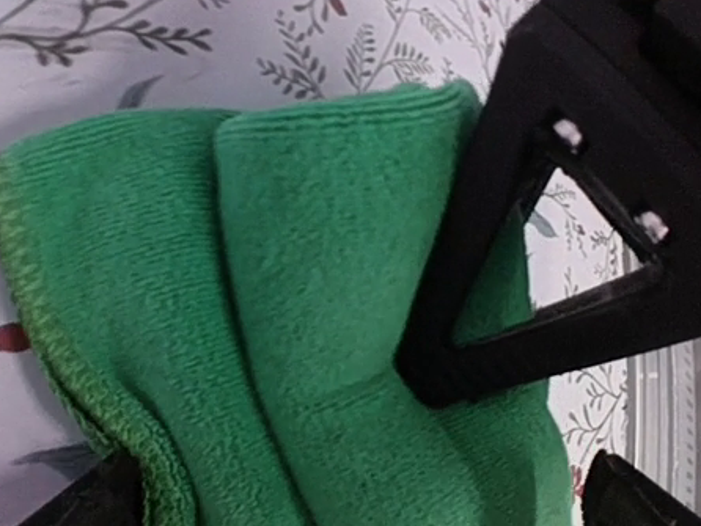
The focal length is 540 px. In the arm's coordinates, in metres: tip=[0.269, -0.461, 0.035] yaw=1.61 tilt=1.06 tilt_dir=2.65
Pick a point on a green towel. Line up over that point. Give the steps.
Green towel: at (214, 266)
Where the gripper would land: (364, 490)
Error right in the picture ≈ -0.028 m
Error up in the picture ≈ 0.043 m
Picture right, in the arm's axes = (cos(yaw), sin(yaw)) = (cos(1.61), sin(1.61)) = (-0.039, 0.999)
Picture up, in the arm's axes = (-sin(yaw), cos(yaw)) = (-0.999, -0.039)
Move = error right × picture right + error up × picture up = -0.028 × (-0.039, 0.999) + 0.043 × (-0.999, -0.039) = (-0.042, -0.030) m
Goal = tip + move = (0.269, -0.461) + (-0.042, -0.030) = (0.227, -0.491) m
Length of the move = √((-0.042)² + (-0.030)²) = 0.052 m
Lined up before moving (within 0.02 m)? 0.052 ≥ 0.02, so no
